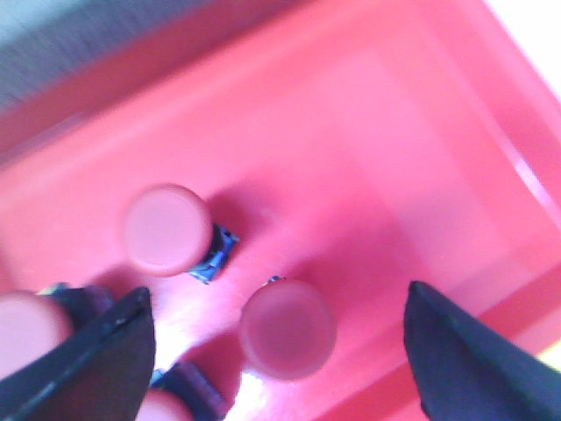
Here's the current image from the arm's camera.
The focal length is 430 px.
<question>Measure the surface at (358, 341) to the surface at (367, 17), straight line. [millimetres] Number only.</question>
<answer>198</answer>
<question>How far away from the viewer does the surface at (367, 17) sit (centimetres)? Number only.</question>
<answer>27.7</answer>
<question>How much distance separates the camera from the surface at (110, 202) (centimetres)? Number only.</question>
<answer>25.4</answer>
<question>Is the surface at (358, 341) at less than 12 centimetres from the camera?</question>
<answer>No.</answer>
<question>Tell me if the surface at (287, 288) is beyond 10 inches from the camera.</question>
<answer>No.</answer>
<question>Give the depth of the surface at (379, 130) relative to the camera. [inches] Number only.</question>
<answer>10.3</answer>
